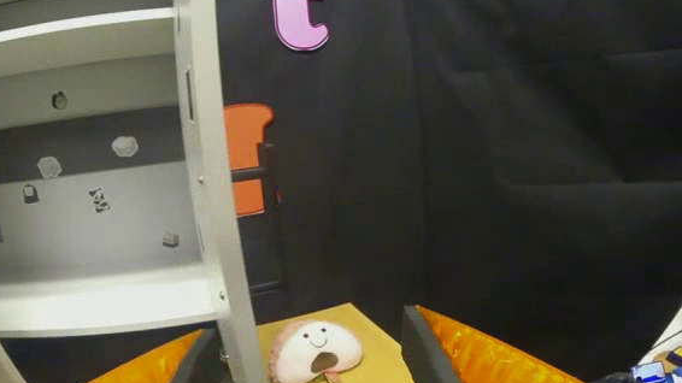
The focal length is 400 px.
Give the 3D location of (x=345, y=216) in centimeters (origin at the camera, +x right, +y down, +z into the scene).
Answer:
(1.4, 8.4, 115.1)

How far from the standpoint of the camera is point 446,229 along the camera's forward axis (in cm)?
128.1

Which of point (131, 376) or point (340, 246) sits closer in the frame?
point (131, 376)

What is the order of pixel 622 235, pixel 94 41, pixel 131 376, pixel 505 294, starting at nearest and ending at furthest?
pixel 131 376, pixel 94 41, pixel 622 235, pixel 505 294

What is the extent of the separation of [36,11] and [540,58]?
123.1 cm

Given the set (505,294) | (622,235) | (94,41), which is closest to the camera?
(94,41)

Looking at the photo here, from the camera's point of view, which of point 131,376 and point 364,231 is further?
point 364,231

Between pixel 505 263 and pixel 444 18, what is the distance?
907 mm

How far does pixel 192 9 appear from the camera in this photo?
0.198 meters

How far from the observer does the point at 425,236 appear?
4.471 ft

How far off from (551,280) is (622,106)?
0.595 m

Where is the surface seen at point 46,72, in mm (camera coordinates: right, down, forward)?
(-578, -259, 567)

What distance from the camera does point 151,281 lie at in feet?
2.024

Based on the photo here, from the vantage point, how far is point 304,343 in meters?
0.775

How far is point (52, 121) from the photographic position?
0.596 m

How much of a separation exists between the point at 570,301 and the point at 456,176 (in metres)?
0.591

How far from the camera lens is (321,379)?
798 millimetres

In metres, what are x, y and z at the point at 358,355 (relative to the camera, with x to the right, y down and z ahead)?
(0.049, 0.439, 0.837)

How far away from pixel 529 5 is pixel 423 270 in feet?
3.461

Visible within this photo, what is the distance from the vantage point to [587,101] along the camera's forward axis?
854mm

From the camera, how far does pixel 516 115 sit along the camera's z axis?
1.027 metres

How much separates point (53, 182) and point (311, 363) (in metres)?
0.692

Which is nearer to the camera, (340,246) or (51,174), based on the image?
(51,174)
